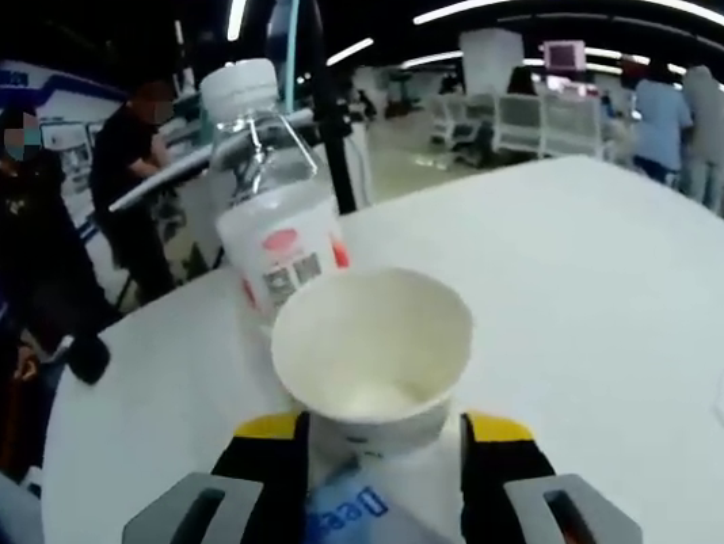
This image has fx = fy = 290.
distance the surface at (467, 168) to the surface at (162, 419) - 334.0 cm.
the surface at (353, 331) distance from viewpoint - 12.1 cm.
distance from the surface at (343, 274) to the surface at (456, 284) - 14.1 cm.
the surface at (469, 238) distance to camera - 28.8 cm.
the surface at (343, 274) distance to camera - 12.0 cm.
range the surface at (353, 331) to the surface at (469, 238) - 21.3 cm.
